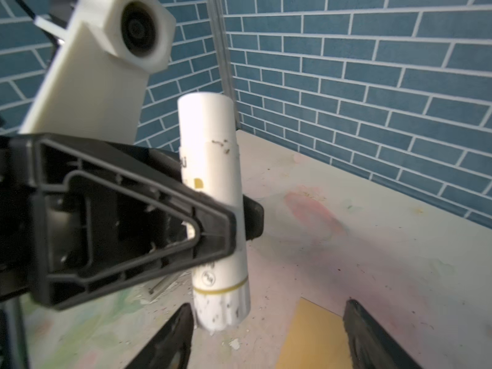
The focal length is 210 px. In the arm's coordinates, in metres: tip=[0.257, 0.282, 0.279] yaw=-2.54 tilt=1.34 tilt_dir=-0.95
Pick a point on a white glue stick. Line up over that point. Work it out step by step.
White glue stick: pixel (209, 128)
Spot straight below the gripper: below the image
Error right in the image ≈ -0.015 m
Error up in the image ≈ 0.036 m
Image right, in the arm's axes = (cos(yaw), sin(yaw)) = (cos(-2.54), sin(-2.54)) = (-0.824, -0.566)
Image up, in the arm's axes = (-sin(yaw), cos(yaw)) = (0.566, -0.824)
Move = error right · image right + error up · image up = -0.015 · (-0.824, -0.566) + 0.036 · (0.566, -0.824) = (0.033, -0.021) m
Goal = tip + move = (0.257, 0.282) + (0.033, -0.021) = (0.290, 0.261) m
Length of the move = √(0.033² + (-0.021)²) = 0.039 m
Already lined up (within 0.02 m)? 0.039 ≥ 0.02, so no
